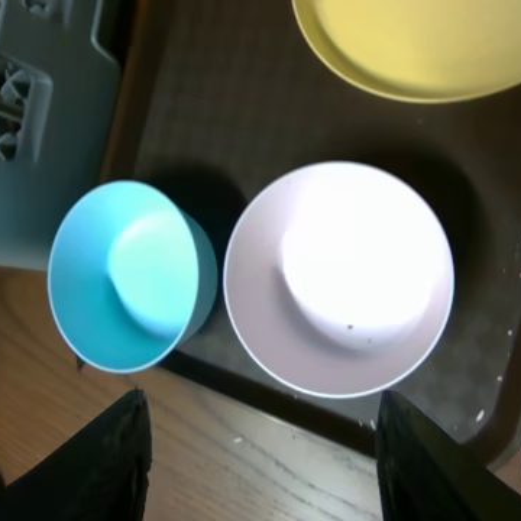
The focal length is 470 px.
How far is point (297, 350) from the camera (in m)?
0.27
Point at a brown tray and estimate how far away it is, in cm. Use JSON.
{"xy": [238, 110], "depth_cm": 31.9}
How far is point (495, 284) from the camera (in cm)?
25.0
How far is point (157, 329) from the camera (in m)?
0.33
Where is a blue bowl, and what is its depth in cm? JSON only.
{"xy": [132, 277], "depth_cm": 34.5}
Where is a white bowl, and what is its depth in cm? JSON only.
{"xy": [340, 269], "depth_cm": 28.0}
